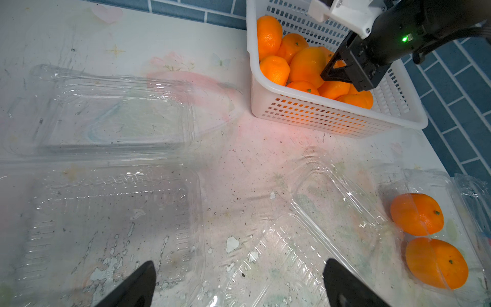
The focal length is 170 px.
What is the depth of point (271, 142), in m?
0.332
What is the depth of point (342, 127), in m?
0.349
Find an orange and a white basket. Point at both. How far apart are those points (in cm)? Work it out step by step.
Orange: pixel (435, 261), depth ≈ 27.8 cm
White basket: pixel (280, 103), depth ≈ 28.9 cm
Difference across the image ≈ 34.7 cm
Depth difference = 28.9 − 27.8 = 1.1 cm
Distance = √(difference across the image² + depth difference²) = √(34.7² + 1.1²) = 34.7 cm
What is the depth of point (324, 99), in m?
0.273
